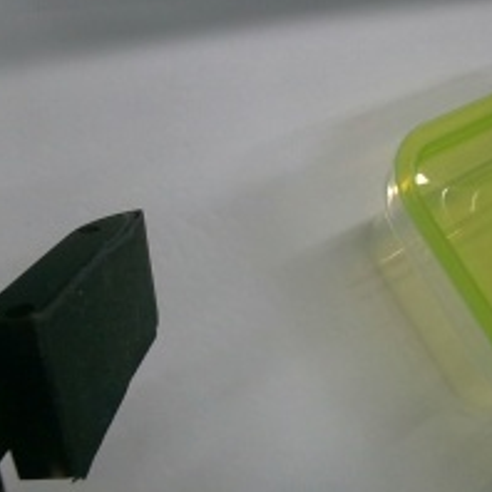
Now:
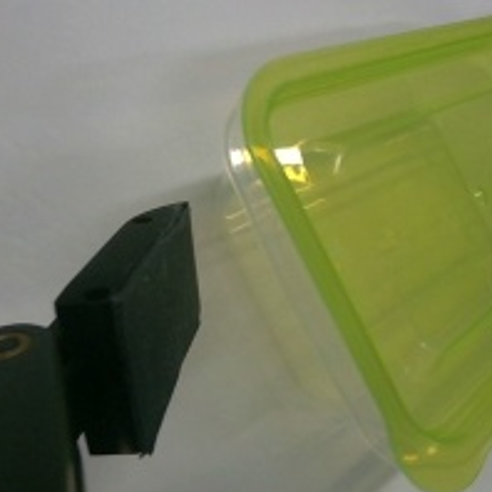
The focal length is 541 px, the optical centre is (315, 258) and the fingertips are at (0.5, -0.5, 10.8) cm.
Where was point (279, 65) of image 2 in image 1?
[424, 129]
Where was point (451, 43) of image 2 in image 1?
out of view
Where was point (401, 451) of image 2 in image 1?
out of view
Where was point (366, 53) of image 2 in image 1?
out of view
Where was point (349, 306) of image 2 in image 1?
out of view
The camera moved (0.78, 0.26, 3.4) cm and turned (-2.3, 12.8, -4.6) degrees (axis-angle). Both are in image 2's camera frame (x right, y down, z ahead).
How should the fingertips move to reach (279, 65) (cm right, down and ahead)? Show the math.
Match in image 1: (424, 129)
Lens distortion: small
Corrected for the turn = (424, 129) rotated by (2.3, -12.8, 4.6) degrees = (313, 113)
Shift in y = 113 - 65 = 48 px
Pixels from centre = 113 - 258 = -145 px
Depth = (focal length · move down - pixels from centre · move ahead) / shift = (541 · 0.26 - (-145) · 3.4) / 48 = (140.66 - (-493)) / 48 = 633.66 / 48 = 13.2 cm
Right of the camera = (x - centre x) · depth / focal length = (279 - 315) · 13.2 / 541 = -0.9 cm
Down from the camera = (y - centre y) · depth / focal length = (65 - 258) · 13.2 / 541 = -4.7 cm
Offset = (right, down, depth) - fingertips = (-0.9, -4.7, 13.2) - (0.5, -0.5, 10.8) = (-1.4, -4.2, 2.4) cm
If I closed now, would that point be between the fingertips? no
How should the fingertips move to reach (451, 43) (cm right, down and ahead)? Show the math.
Match in image 1: out of view, so can't triangulate
Depth by eye ≈ 18.1 cm
Right of the camera = (x - centre x) · depth / focal length = (451 - 315) · 18.1 / 541 = 4.6 cm
Down from the camera = (y - centre y) · depth / focal length = (43 - 258) · 18.1 / 541 = -7.2 cm
Offset = (right, down, depth) - fingertips = (4.6, -7.2, 18.1) - (0.5, -0.5, 10.8) = (4.1, -6.7, 7.3) cm
If I closed now, would that point be between the fingertips? no
